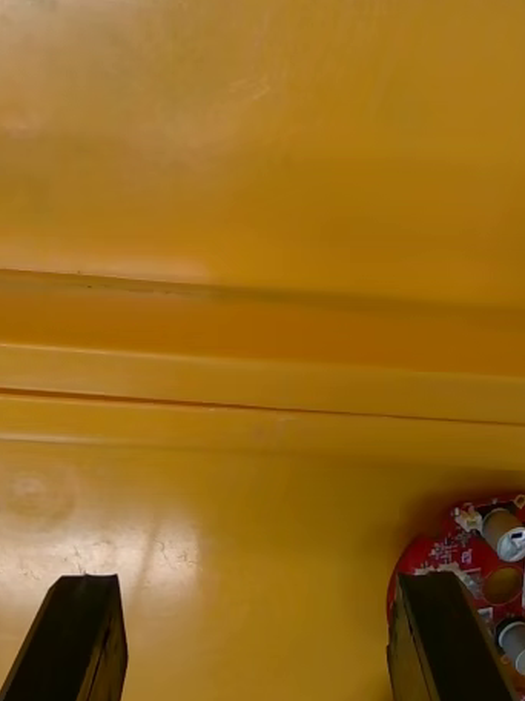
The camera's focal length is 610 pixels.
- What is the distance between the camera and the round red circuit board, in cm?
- 27.5 cm
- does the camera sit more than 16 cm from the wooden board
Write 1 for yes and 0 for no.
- Wooden board not visible
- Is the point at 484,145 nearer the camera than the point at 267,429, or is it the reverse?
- The point at 267,429
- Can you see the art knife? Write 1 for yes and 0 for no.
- 0
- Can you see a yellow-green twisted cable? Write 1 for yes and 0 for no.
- 0
